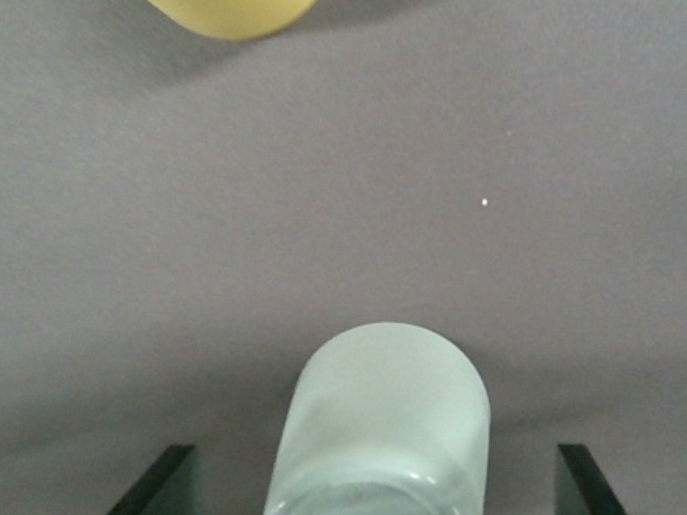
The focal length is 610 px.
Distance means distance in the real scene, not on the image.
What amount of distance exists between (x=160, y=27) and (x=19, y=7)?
50mm

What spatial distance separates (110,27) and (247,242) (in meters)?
0.09

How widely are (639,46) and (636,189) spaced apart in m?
0.05

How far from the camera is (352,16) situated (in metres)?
0.21

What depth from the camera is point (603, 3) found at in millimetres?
197

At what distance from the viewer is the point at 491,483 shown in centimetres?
23.5

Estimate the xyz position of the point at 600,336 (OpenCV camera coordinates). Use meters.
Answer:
(0.096, 0.030, 0.218)

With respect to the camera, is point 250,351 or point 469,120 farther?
point 250,351

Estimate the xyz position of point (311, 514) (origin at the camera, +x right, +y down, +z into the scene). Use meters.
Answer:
(-0.008, 0.063, 0.149)

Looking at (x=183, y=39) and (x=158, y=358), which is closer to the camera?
(x=183, y=39)

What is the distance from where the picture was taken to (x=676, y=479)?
0.23 metres

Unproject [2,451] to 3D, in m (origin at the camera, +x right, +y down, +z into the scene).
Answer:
(-0.136, 0.078, 0.256)

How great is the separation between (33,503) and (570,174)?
0.819 feet

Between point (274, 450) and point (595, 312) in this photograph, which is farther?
point (274, 450)

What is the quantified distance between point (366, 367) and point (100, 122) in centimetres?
13.0

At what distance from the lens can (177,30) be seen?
218mm

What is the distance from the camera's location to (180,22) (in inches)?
8.12

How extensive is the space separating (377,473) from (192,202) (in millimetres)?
126

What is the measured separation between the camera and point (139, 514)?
0.12m

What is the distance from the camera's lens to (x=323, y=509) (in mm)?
148

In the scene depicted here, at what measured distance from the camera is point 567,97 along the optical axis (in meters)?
0.20
